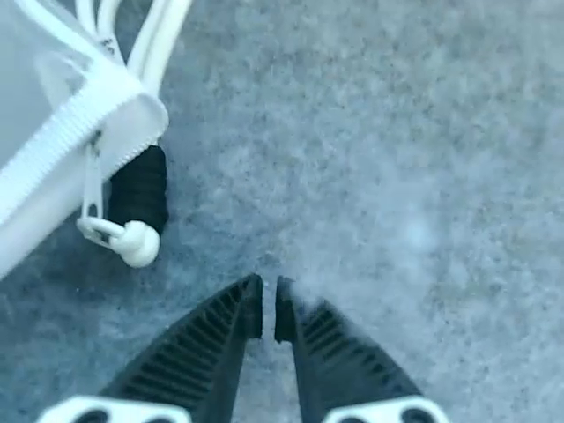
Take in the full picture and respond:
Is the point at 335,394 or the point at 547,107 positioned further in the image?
the point at 547,107

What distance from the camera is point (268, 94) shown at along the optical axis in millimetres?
153

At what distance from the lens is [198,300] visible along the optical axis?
13.9 centimetres

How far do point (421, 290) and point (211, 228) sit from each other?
0.08 metres

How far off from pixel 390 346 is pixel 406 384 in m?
0.06

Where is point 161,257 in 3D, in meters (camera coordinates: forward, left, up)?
(0.140, 0.046, -0.016)

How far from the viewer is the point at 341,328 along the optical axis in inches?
4.07

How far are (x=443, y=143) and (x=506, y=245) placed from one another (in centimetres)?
4.5

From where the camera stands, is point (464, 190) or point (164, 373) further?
point (464, 190)

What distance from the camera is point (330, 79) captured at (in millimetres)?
155

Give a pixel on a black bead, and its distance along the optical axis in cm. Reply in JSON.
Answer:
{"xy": [140, 189], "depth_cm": 13.1}

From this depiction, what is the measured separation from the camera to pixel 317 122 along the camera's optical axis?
15.2 cm

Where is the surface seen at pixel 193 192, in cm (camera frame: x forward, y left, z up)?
(14.5, 3.6, 0.7)

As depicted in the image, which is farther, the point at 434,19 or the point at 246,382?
the point at 434,19

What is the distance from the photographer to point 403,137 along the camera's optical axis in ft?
0.50

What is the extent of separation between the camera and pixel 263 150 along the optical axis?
0.15m

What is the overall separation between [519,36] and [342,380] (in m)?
0.16

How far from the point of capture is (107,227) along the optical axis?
0.12 metres
